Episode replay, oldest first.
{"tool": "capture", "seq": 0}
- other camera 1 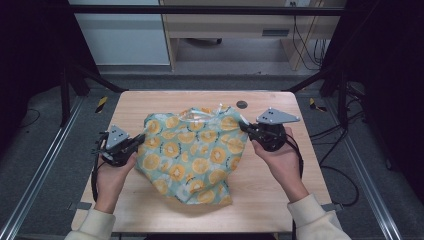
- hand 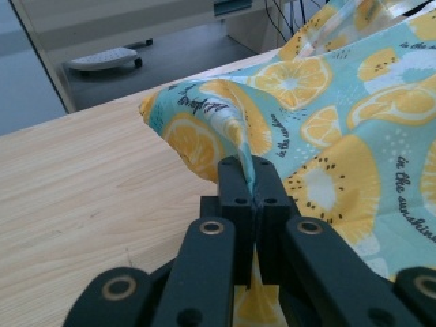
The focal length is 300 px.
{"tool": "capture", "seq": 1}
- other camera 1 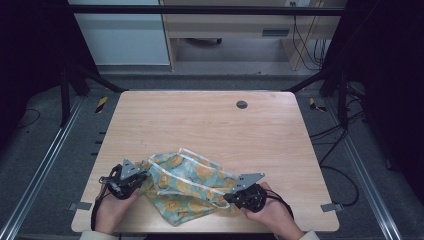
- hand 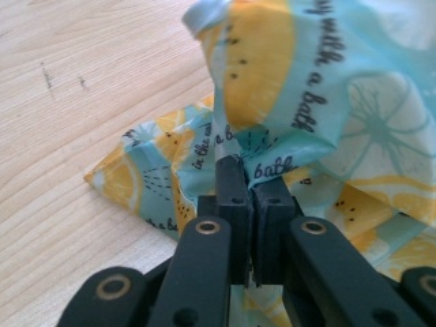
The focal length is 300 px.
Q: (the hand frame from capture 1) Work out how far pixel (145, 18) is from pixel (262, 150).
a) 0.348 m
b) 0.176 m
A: b
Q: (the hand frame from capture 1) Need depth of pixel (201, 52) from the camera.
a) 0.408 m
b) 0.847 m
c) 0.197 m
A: c
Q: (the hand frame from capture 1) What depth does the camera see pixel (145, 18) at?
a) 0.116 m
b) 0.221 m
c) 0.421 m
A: b
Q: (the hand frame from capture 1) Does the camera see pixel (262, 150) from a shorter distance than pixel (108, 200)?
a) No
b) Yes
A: b
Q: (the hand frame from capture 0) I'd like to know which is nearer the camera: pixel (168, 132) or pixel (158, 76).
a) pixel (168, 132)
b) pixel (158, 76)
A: a
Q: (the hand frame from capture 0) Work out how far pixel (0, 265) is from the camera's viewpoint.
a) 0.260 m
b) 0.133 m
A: a
